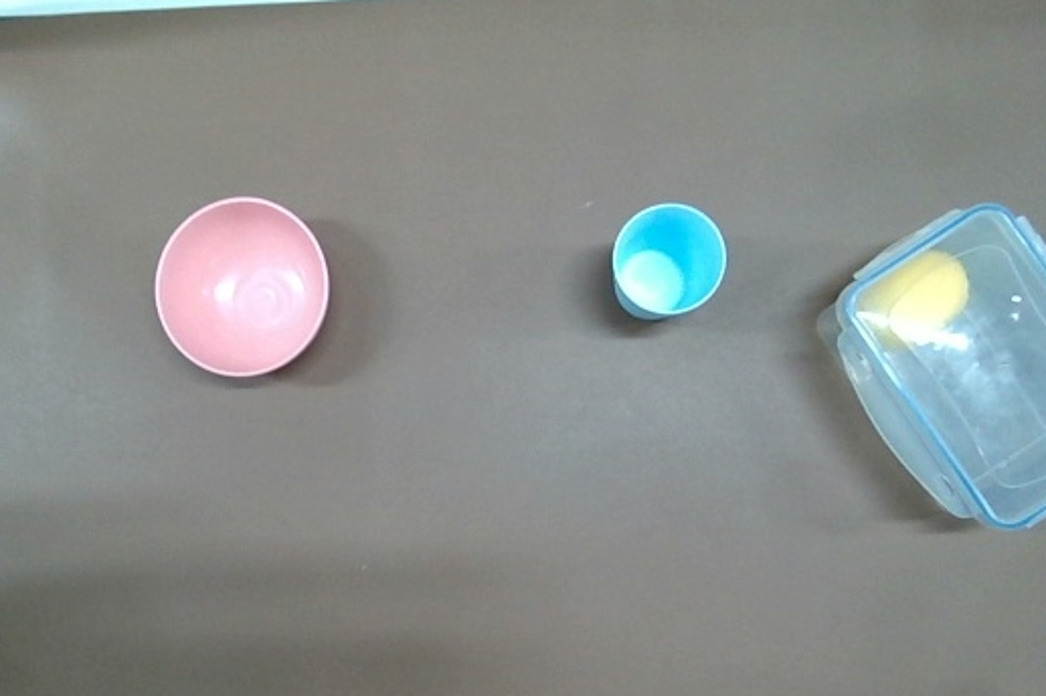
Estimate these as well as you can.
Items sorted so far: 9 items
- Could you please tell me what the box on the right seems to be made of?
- It seems to be made of clear plastic.
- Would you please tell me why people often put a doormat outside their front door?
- People use it to wipe dirt off their shoes before going inside.
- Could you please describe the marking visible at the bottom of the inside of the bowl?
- Faint circular rings
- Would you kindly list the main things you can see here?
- Bowl, cup, lidded box, yellow item inside it
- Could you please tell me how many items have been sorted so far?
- 9 items
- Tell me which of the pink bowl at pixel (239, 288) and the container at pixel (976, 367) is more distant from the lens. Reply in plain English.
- It would be the pink bowl.
